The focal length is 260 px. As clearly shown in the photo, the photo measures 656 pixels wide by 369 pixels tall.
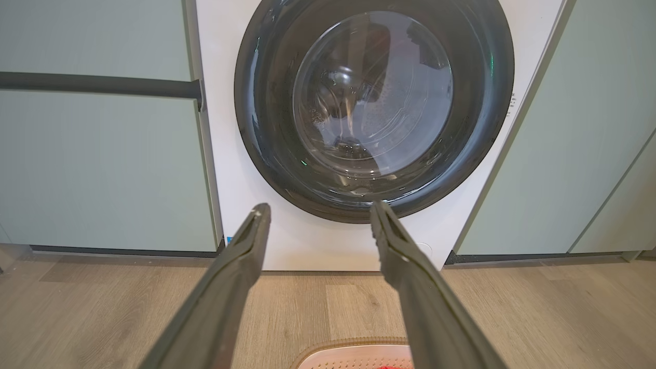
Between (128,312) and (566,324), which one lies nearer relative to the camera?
(128,312)

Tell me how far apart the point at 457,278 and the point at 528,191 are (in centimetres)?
31.9

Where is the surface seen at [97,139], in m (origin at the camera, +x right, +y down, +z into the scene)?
(-0.432, -0.085, 0.460)

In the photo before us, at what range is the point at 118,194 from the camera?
0.529 meters

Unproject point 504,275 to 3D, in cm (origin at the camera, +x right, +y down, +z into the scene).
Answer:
(55.9, 29.1, 80.0)

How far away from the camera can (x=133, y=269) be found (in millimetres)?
673

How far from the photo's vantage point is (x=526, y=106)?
0.518 meters

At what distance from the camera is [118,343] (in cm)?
51.7

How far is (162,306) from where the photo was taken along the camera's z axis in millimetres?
595

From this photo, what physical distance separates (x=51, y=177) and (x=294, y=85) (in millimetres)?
538

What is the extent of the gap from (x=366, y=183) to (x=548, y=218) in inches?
22.59

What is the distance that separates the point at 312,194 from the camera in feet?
1.724

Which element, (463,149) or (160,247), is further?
(160,247)

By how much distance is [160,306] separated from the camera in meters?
0.594

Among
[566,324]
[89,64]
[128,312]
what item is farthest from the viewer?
[566,324]

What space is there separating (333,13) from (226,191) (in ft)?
1.278

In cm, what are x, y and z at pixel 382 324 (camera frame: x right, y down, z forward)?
(13.0, 33.8, 61.6)

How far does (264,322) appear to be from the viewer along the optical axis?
1.935 ft

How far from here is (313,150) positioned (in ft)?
1.680

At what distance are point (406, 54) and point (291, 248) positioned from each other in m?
0.495

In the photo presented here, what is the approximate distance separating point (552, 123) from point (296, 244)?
65.1 centimetres

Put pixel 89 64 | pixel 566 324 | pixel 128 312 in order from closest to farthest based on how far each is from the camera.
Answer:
pixel 89 64 < pixel 128 312 < pixel 566 324
